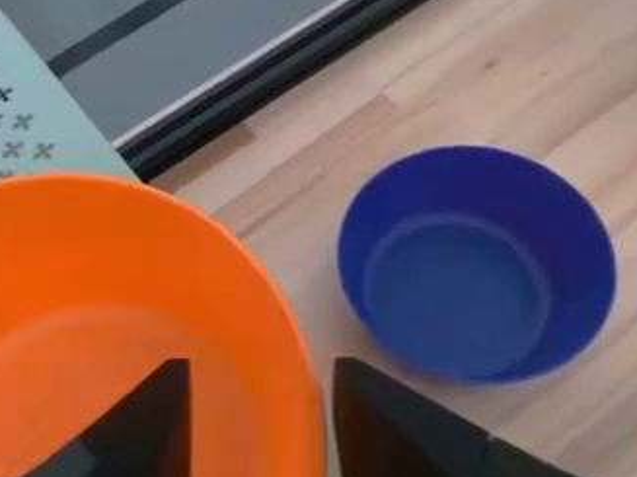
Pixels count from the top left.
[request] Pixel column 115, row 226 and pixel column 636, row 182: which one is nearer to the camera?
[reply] pixel column 115, row 226
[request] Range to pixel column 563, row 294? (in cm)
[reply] 32.8
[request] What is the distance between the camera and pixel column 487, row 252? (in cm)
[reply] 35.3
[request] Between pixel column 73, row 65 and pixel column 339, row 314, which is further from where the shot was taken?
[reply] pixel column 73, row 65
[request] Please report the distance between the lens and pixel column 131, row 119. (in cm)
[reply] 155.5
